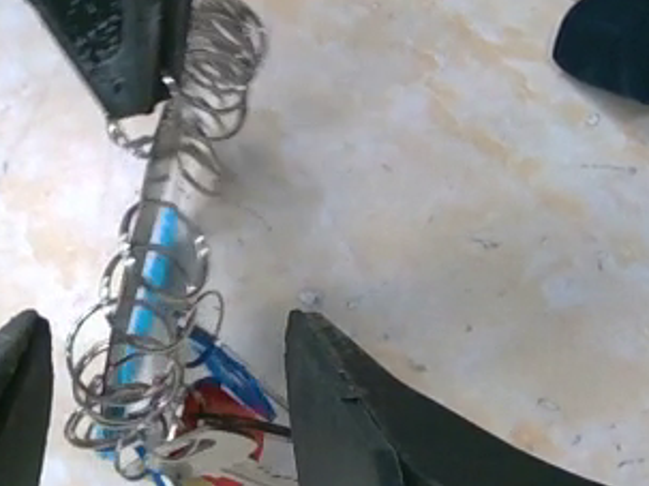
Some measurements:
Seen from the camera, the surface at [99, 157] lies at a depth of 13 inches.
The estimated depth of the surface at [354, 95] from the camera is 14 inches.
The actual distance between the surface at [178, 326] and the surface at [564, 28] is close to 9 inches.
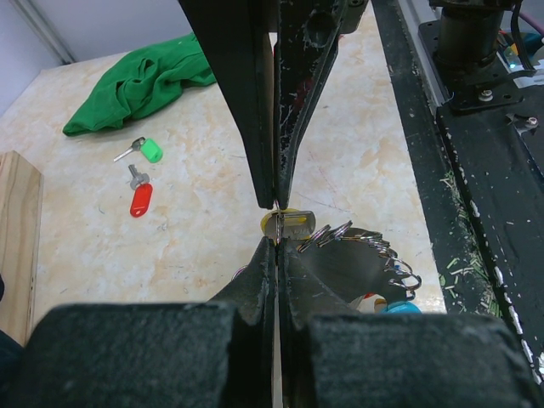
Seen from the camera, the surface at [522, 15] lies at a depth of 16 inches.
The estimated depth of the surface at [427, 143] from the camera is 15 inches.
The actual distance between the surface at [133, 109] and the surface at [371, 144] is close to 13 inches.
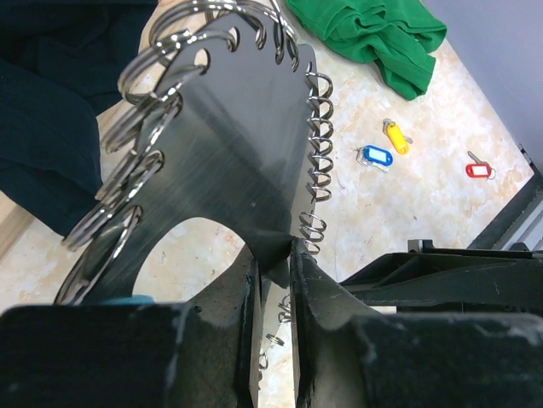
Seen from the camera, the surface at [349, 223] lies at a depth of 17 inches.
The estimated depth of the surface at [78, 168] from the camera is 10 inches.
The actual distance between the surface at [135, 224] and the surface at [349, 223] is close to 14 inches.
